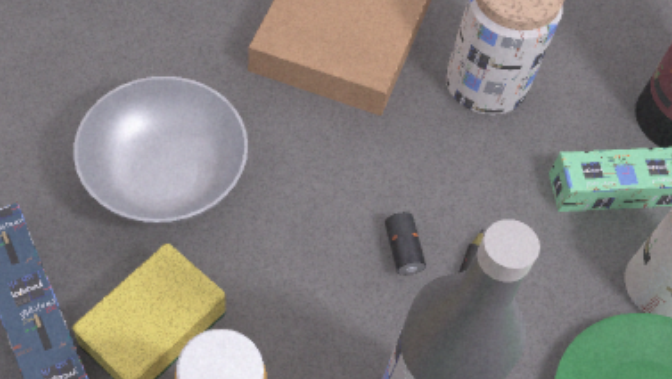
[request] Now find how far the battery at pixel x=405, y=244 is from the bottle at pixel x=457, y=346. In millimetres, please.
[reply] I'd say 249 mm.
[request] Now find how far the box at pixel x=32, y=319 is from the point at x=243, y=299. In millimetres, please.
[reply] I'd say 179 mm.
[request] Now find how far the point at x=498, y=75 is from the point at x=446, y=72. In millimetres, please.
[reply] I'd say 80 mm.
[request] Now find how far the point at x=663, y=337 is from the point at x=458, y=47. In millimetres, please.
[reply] I'd say 311 mm.
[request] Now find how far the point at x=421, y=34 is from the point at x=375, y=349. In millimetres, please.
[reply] I'd say 348 mm.
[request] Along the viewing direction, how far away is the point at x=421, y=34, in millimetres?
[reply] The camera is 993 mm from the point at x=421, y=34.
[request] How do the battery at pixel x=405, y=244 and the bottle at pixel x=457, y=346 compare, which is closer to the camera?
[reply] Closer: the bottle
